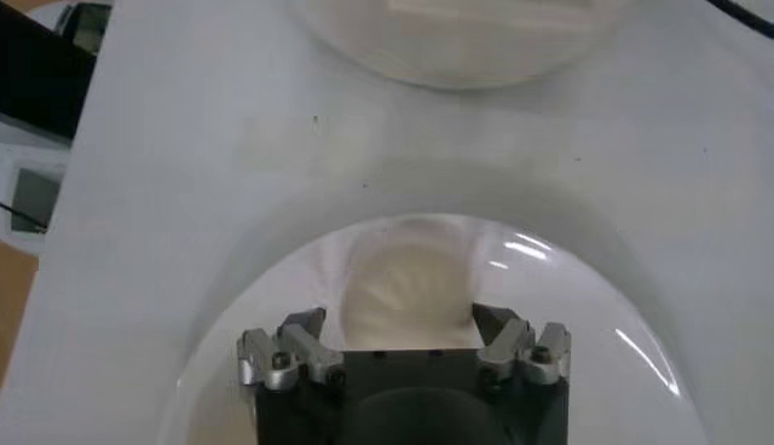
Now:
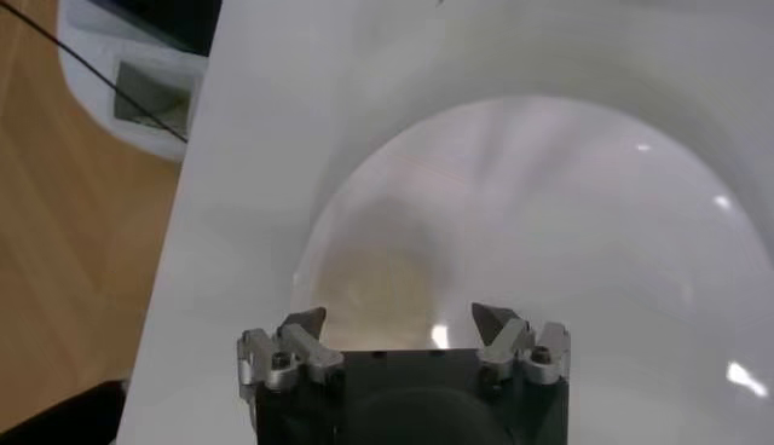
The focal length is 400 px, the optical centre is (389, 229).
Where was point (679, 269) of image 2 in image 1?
[596, 373]
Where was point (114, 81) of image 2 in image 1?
[15, 187]
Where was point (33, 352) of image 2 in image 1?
out of view
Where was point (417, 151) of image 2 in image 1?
[299, 276]
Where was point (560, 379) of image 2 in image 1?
on the gripper
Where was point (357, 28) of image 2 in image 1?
[233, 145]
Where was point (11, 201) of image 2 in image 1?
out of view
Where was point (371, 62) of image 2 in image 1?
[250, 179]
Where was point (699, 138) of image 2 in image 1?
[593, 230]
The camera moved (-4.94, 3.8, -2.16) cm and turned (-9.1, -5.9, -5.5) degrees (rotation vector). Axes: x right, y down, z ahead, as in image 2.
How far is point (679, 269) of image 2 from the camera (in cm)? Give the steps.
Same point in image 1: (596, 373)
Lens distortion: small
With the camera's turn undone = (596, 373) rotated by (9.1, 5.9, 5.5) degrees = (627, 332)
Shift in y = 332 - 269 = 63 px
Pixels from centre = 332 - 229 = 103 px
Depth = (focal length * move down - pixels from centre * move ahead) / shift = (400 * 3.8 - 103 * (-2.16)) / 63 = (1520 - (-222.48)) / 63 = 1742.48 / 63 = 27.7 cm
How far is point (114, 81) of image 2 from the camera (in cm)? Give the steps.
Same point in image 1: (15, 187)
Lens distortion: small
With the camera's turn undone = (15, 187) rotated by (9.1, 5.9, 5.5) degrees = (83, 95)
Shift in x = 83 - 114 = -31 px
Pixels from centre = 83 - 389 = -306 px
Depth = (focal length * move right - pixels from centre * move ahead) / shift = (400 * (-4.94) - (-306) * (-2.16)) / (-31) = (-1976 - 660.96) / (-31) = -2636.96 / (-31) = 85.1 cm
